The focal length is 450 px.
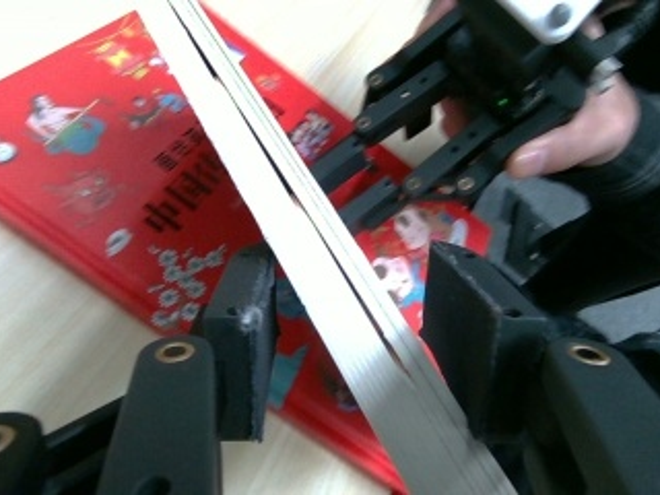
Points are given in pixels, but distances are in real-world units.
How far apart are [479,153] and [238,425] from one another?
0.170 meters

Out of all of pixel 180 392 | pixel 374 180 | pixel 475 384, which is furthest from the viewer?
pixel 374 180

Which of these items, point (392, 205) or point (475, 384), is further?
point (392, 205)

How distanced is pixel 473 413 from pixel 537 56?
0.155 m

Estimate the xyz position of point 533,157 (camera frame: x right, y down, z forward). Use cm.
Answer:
(9.0, -4.0, 20.1)

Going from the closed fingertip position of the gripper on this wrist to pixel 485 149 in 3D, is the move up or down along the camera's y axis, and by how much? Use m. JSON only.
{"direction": "up", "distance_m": 0.052}

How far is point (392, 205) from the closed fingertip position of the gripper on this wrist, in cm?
10.3

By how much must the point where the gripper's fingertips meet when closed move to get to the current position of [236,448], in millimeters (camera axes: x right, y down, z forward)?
(-42, 71, 59)

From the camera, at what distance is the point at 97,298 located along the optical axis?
0.174 m

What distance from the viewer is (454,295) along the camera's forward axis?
0.089 meters

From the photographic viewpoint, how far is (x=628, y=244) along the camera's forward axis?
1.327 feet

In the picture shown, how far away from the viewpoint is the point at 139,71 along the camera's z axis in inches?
8.70

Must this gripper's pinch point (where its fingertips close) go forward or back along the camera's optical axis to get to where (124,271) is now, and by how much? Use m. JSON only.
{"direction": "forward", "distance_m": 0.060}

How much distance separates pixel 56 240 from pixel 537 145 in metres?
0.204

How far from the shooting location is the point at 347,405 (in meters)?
0.193

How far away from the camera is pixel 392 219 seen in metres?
0.256

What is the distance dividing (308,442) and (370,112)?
153 millimetres

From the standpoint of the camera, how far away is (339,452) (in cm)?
18.4

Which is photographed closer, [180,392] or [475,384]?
[180,392]

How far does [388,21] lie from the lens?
1.245ft

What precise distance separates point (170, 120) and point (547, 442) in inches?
8.09

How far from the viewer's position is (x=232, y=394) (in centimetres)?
7.4

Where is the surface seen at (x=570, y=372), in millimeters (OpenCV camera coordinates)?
(34, 18, 65)

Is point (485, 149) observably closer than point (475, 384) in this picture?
No

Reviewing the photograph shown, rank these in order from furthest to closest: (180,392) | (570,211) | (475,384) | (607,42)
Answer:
1. (570,211)
2. (607,42)
3. (475,384)
4. (180,392)

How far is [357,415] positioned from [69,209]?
5.77 inches

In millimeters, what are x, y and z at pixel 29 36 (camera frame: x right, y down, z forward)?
(-148, -104, 213)
